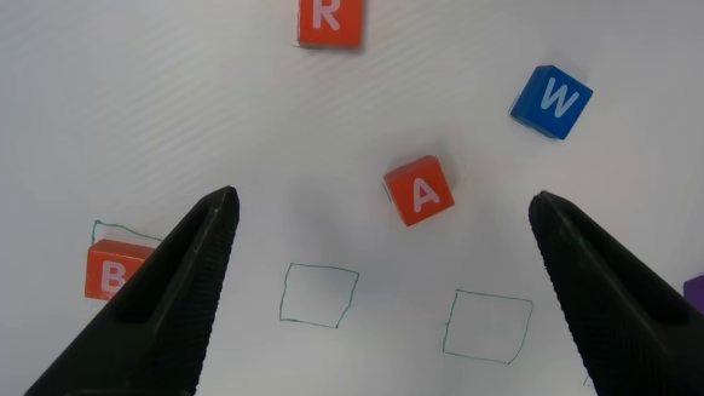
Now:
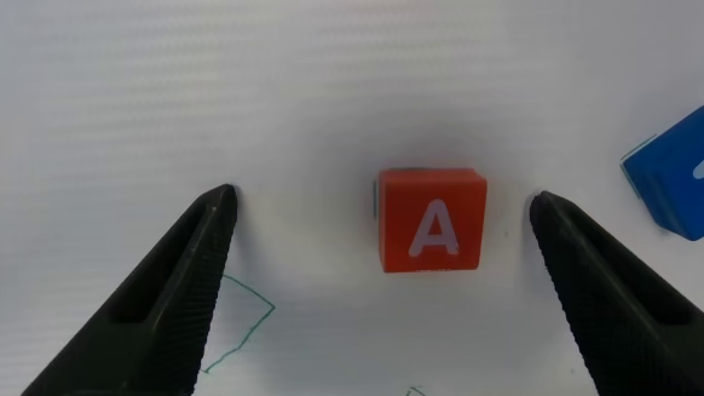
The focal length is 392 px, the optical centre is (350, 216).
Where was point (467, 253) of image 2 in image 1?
[445, 199]
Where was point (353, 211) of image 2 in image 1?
[379, 203]
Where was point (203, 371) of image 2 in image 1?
[336, 326]
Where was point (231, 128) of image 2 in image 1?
[301, 189]
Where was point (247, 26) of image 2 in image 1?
[290, 137]
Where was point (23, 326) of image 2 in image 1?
[235, 337]
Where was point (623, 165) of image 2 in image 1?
[511, 115]
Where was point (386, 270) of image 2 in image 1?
[406, 224]
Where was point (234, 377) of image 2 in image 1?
[353, 323]
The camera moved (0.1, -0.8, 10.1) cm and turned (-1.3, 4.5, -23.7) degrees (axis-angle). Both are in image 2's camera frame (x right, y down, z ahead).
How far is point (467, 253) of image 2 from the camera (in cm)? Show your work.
In image 1: (445, 199)
Lens distortion: small
Corrected for the turn = (445, 199) rotated by (1.3, -4.5, 23.7) degrees = (414, 223)
Shift in x = 414 − 467 = -53 px
Pixels from centre = 414 − 350 = 64 px
Depth = (focal length × move right − pixels from centre × move ahead) ÷ shift = (392 × 0.1 − 64 × 10.1) ÷ (-53) = (39.2 − 646.4) ÷ (-53) = -607.2 ÷ (-53) = 11.5 cm
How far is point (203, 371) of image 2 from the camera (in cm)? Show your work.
In image 1: (336, 326)
Lens distortion: small
Corrected for the turn = (336, 326) rotated by (1.3, -4.5, 23.7) degrees = (265, 297)
Shift in y = 297 − 371 = -74 px
Pixels from centre = 297 − 216 = 81 px
Depth = (focal length × move down − pixels from centre × move ahead) ÷ shift = (392 × (-0.8) − 81 × 10.1) ÷ (-74) = (-313.6 − 818.1) ÷ (-74) = -1131.7 ÷ (-74) = 15.3 cm
